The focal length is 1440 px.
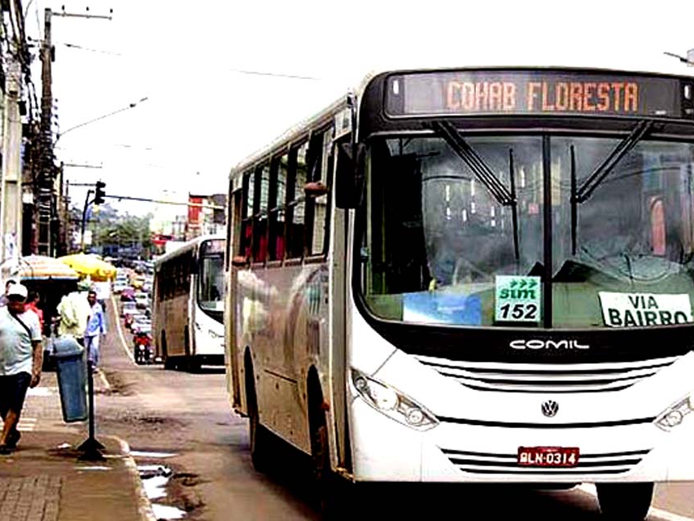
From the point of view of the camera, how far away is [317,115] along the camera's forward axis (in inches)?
455

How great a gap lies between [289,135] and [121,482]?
3483 millimetres

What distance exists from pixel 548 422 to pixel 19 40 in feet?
77.0

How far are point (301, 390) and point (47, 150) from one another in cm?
3958

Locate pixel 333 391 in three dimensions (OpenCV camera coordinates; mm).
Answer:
(-91, 916, 10055)

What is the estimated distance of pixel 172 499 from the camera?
13.0 meters

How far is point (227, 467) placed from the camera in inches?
612

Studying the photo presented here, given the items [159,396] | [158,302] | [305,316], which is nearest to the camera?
[305,316]

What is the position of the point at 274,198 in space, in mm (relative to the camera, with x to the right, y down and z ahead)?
(-684, -588, 13617)

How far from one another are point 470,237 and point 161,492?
17.3 feet

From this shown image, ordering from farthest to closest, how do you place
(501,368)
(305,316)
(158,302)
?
(158,302), (305,316), (501,368)

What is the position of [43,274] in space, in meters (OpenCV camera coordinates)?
(-7.19, 0.34, 34.16)

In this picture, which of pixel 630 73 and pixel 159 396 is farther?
pixel 159 396

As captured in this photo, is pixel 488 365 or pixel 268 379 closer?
pixel 488 365

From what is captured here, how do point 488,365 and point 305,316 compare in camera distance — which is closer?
point 488,365

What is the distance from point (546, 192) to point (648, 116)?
3.00 ft

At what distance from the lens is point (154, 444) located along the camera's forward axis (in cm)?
1781

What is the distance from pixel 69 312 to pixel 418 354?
780 inches

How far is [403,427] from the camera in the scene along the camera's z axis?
9.27 m

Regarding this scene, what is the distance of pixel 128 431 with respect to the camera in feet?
64.3

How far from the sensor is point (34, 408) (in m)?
22.8

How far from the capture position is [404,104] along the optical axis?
377 inches

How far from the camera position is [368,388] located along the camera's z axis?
30.7 ft
